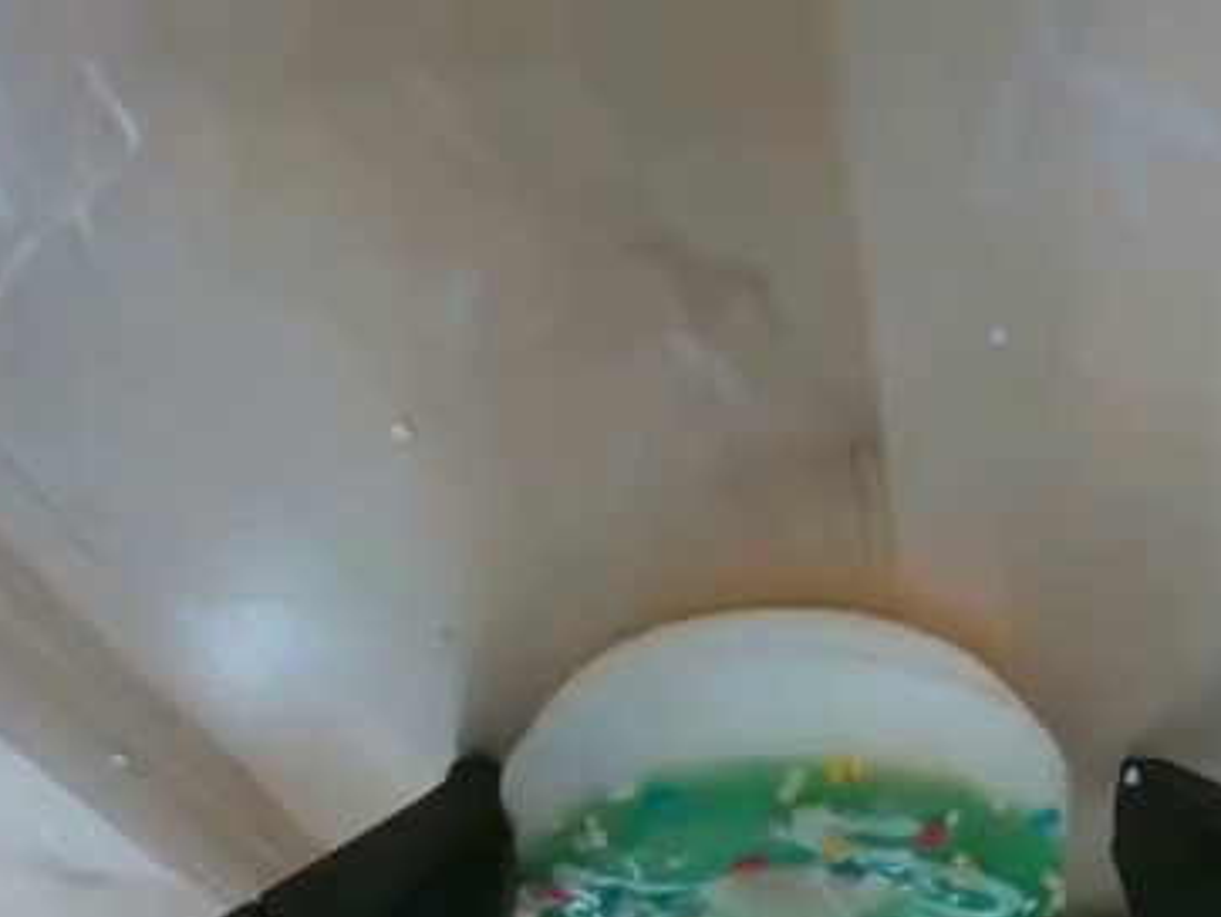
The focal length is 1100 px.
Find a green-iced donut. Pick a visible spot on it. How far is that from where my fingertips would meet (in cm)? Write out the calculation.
Where the fingertips would meet: at (823, 801), depth: about 10.9 cm
Green-iced donut: at (787, 881), depth: about 9.3 cm
Ahead = object depth - fingertip depth = 9.3 - 10.9 = -1.6 cm
Right of the fingertips: about -0.5 cm
Down from the fingertips: about 0.4 cm
Total distance = sqrt(ahead^2 + right^2 + down^2) = sqrt((-1.6)^2 + (-0.5)^2 + 0.4^2) = 1.7 cm
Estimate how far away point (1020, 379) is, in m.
0.07
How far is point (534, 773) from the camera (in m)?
0.10
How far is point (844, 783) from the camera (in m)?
0.08
